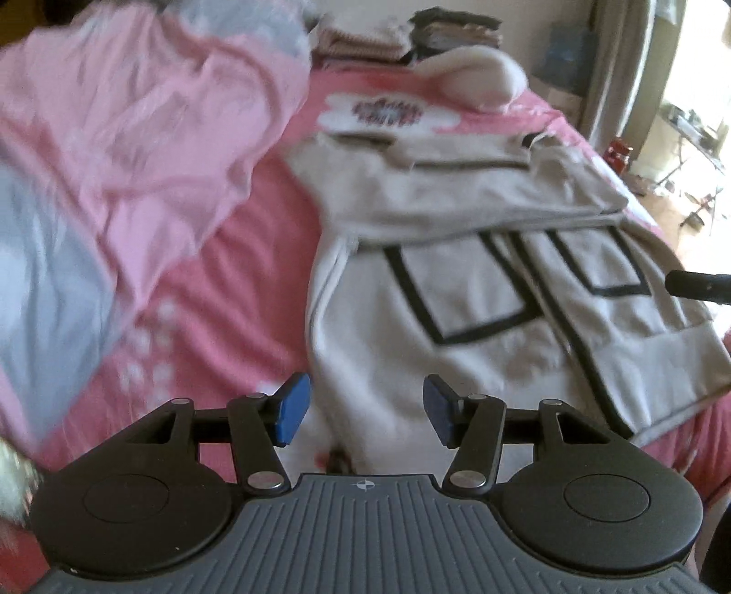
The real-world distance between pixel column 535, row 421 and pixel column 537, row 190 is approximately 389 mm.
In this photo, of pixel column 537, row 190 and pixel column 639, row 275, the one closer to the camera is pixel column 639, row 275.
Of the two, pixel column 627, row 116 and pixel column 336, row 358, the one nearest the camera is pixel column 336, row 358.
